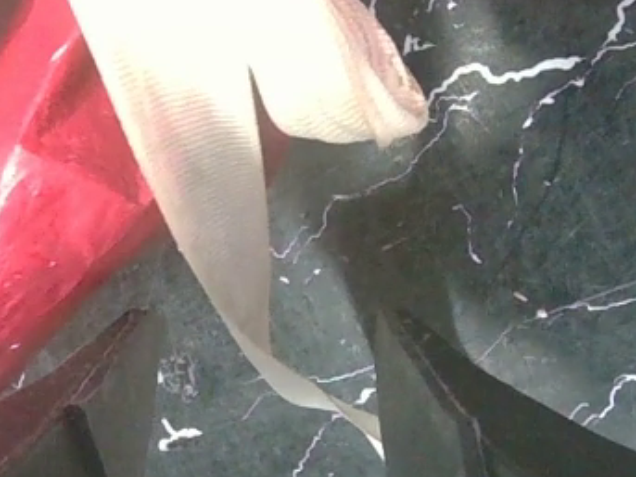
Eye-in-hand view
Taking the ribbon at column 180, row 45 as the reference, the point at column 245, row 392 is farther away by ten centimetres.
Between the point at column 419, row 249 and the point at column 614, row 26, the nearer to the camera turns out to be the point at column 614, row 26.
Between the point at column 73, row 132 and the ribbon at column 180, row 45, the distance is two centimetres.
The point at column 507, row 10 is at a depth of sixteen centimetres.
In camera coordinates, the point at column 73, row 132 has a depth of eleven centimetres.
